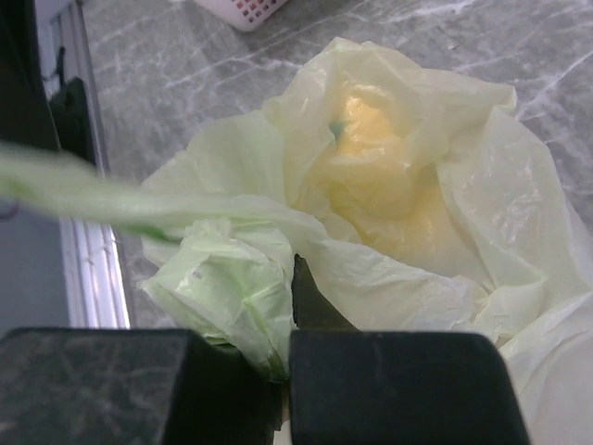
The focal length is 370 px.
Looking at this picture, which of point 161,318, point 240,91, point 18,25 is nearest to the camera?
point 18,25

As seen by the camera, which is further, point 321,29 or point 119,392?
point 321,29

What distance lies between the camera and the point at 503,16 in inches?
12.26

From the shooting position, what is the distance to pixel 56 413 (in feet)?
0.10

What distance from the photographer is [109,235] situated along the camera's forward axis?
1.474 feet

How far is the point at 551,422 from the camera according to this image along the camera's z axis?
214mm

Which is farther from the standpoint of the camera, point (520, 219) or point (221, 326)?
point (520, 219)

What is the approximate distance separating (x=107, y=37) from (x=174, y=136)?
27.4cm

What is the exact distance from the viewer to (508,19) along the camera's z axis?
30.9 cm

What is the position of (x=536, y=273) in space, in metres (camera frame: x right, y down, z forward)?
(0.122, 0.027, 0.189)

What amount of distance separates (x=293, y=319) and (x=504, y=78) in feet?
1.00

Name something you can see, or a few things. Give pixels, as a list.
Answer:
- bunched handle (231, 283)

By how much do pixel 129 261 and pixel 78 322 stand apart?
100 mm

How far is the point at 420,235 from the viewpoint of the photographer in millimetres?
241

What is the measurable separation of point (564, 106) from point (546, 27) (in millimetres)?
74

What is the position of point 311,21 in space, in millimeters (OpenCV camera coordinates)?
(9, -220, 401)

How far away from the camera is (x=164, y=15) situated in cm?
52.3

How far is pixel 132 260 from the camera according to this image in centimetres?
42.4
